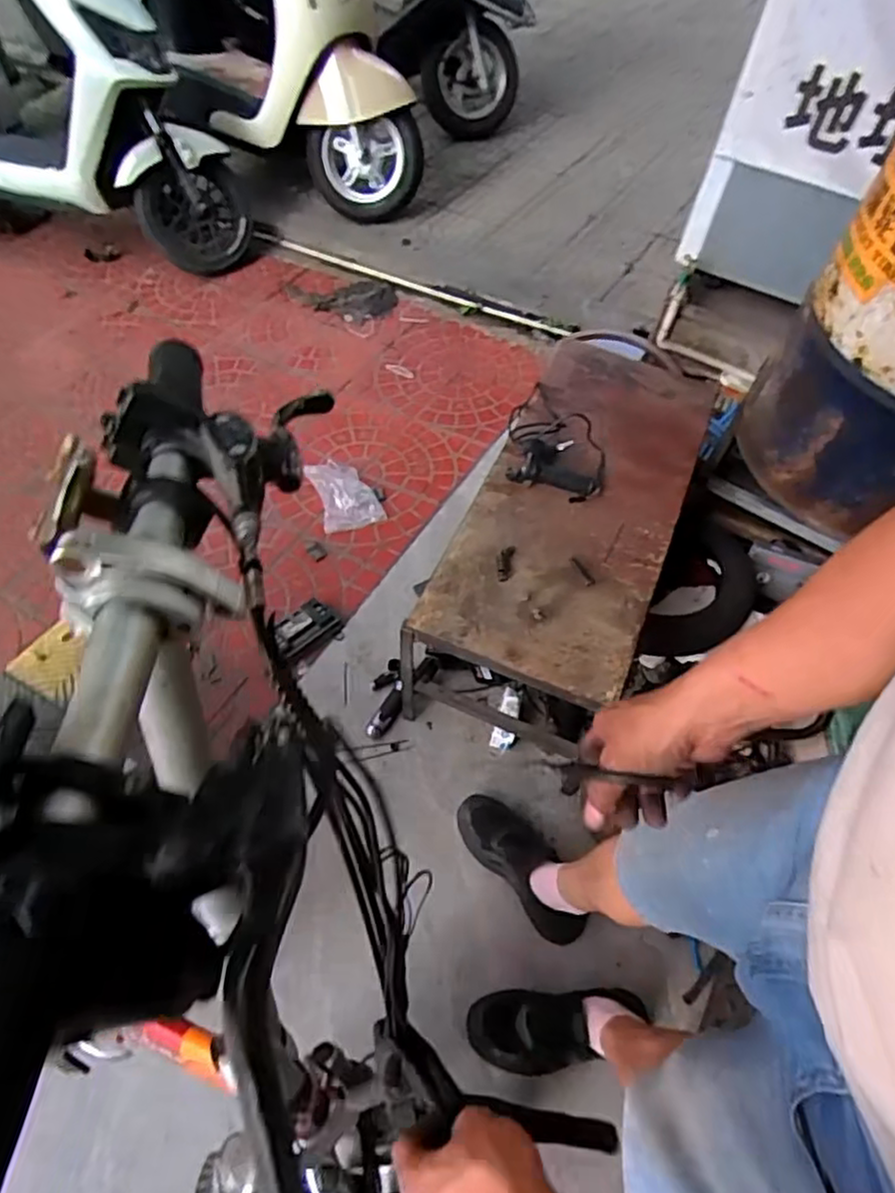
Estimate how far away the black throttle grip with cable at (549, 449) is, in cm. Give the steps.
Endpoints: (539, 382), (539, 485)
Real size ≈ 19.1 cm
Size in the image = 485 - 382 = 103 px
Focal length ≈ 660 px
Depth = focal length · real size / size in the image = 660 · 19.1 / 103 = 122.4 cm
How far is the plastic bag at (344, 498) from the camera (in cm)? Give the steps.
Endpoints: (331, 461), (356, 530)
Real size ≈ 18.3 cm
Size in the image = √((356 - 331)² + (530 - 461)²) = 73 px
Depth = focal length · real size / size in the image = 660 · 18.3 / 73 = 165.5 cm
